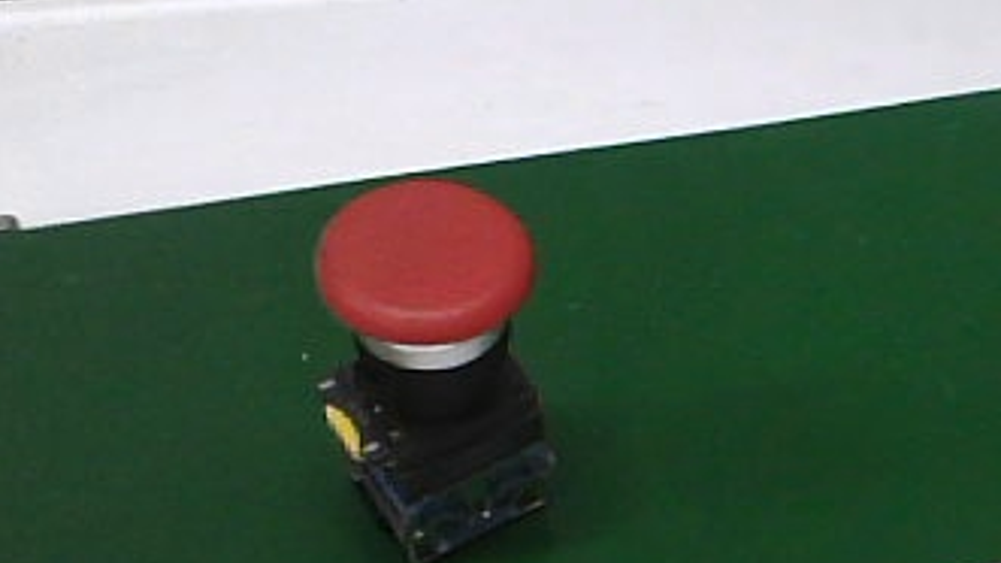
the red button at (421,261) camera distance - 261mm
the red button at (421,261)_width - 37mm
